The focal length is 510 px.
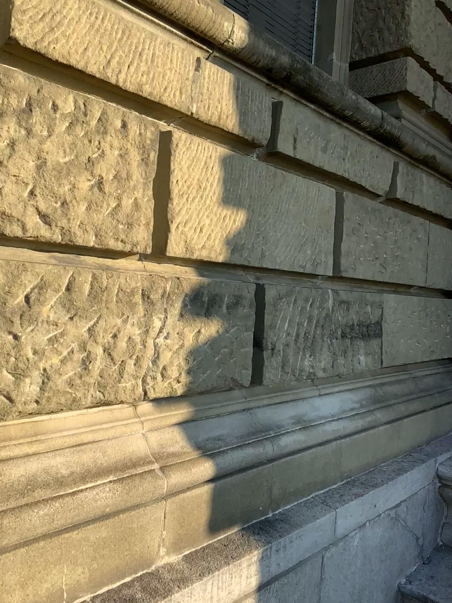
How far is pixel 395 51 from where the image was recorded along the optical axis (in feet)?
11.0

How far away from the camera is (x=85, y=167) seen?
1.51 m

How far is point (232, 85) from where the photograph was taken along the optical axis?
1971 mm

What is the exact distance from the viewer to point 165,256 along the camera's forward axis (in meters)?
1.84

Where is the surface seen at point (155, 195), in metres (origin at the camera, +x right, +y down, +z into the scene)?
(-0.25, -0.38, 1.81)

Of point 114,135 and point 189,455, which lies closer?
point 114,135

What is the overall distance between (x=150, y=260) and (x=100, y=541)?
2.98 feet

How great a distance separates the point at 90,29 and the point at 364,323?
2015 millimetres

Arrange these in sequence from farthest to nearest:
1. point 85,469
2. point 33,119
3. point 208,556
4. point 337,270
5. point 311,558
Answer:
1. point 337,270
2. point 311,558
3. point 208,556
4. point 85,469
5. point 33,119

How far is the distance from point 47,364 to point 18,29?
2.97ft

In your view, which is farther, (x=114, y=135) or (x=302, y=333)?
(x=302, y=333)

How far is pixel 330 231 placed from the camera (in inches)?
101

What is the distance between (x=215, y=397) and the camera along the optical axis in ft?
6.91

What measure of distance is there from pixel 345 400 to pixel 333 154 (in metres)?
1.27

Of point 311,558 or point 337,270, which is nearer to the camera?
point 311,558

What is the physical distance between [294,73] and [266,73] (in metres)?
0.16

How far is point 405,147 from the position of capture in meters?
3.06

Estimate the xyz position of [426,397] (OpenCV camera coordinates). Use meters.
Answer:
(1.32, 0.63, 3.35)

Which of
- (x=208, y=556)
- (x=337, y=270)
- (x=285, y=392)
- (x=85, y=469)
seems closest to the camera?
(x=85, y=469)

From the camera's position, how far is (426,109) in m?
3.50

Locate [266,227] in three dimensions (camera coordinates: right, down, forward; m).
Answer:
(0.17, -0.32, 2.18)

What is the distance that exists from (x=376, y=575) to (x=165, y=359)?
5.89 ft

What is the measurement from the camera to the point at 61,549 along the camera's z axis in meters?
1.44
